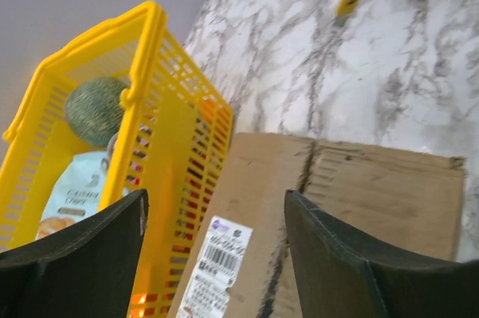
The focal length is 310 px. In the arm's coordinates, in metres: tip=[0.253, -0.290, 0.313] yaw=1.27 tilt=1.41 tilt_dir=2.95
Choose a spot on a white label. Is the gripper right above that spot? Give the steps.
White label: pixel (210, 281)
Spot straight below the gripper: (364, 273)
Gap right in the picture ≈ -0.080 m
Gap up in the picture ≈ -0.022 m
Picture right, in the arm's axes = (cos(yaw), sin(yaw)) = (cos(1.27), sin(1.27)) = (0.296, 0.955)
Picture up, in the arm's axes = (-sin(yaw), cos(yaw)) = (-0.955, 0.296)
Move = gap right · picture right + gap up · picture up = -0.080 · (0.296, 0.955) + (-0.022) · (-0.955, 0.296) = (-0.003, -0.083) m
Target = tip + move = (0.253, -0.290) + (-0.003, -0.083) = (0.250, -0.373) m
Length of the move = √((-0.003)² + (-0.083)²) = 0.083 m
Lined up (within 0.02 m)? 0.083 ≥ 0.02, so no
